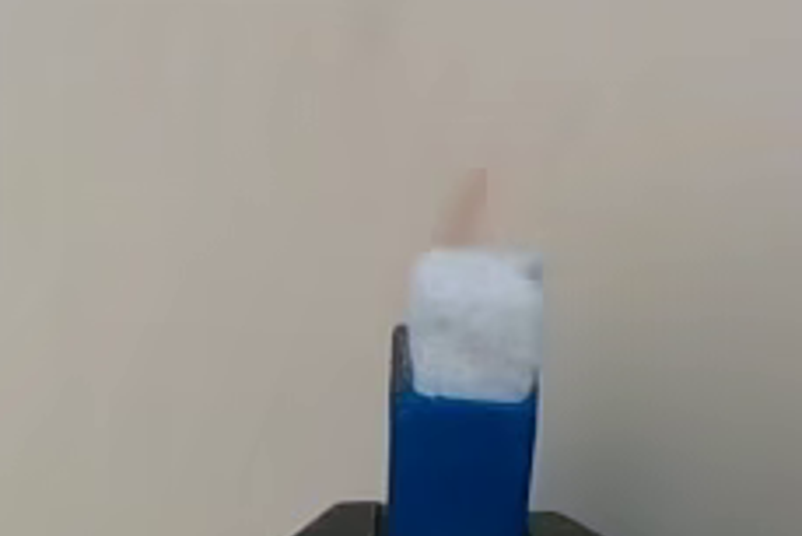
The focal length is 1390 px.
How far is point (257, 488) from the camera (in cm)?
19.6
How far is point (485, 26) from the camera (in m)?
0.193
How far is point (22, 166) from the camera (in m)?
0.190
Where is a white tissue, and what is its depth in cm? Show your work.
Pixel: (478, 299)
Opposite edges: (474, 250), (474, 397)
Span in the image = 397 − 250 = 147 px
Physical span ≈ 1.2 cm
Distance = focal length × physical span ÷ span in the image = 1390 × 1.2 ÷ 147 = 11.3 cm
